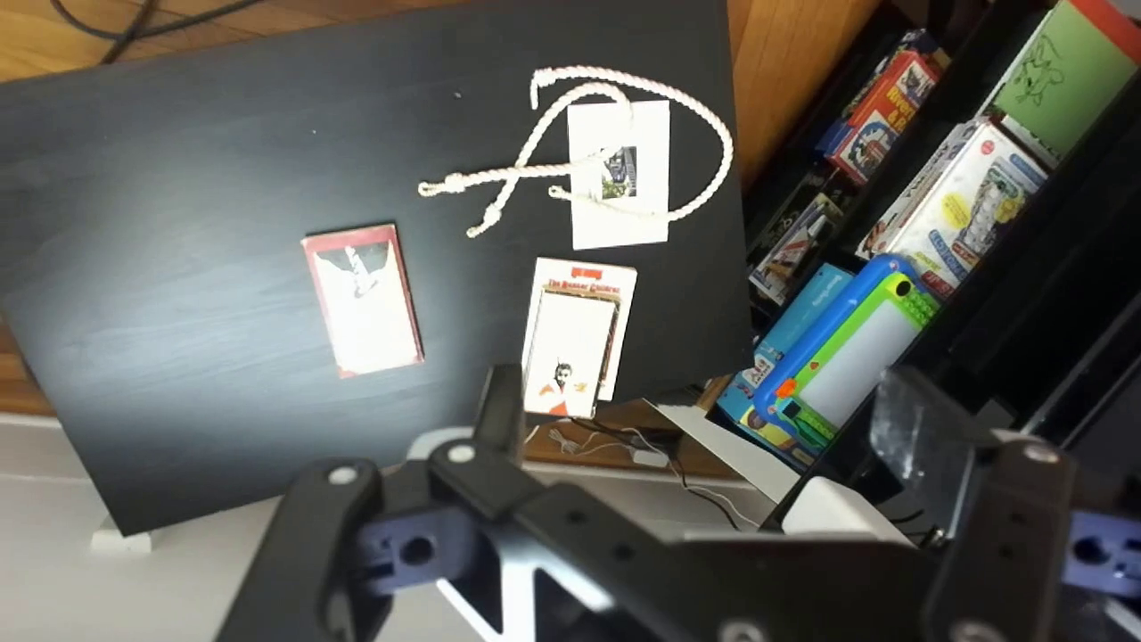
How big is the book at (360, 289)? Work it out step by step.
Actual span: about 18.5 cm
Endpoints: (347, 231), (378, 370)
Apparent span = sqrt((378 - 347)^2 + (370 - 231)^2) = 142 px
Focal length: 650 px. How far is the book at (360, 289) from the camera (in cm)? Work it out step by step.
Depth = focal length * actual span / apparent span = 650 * 18.5 / 142 = 84.7 cm
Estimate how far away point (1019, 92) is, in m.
1.022
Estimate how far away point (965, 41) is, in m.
1.115
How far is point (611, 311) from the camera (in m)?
0.877
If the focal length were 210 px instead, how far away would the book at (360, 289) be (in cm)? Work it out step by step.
Depth = focal length * actual span / apparent span = 210 * 18.5 / 142 = 27.4 cm
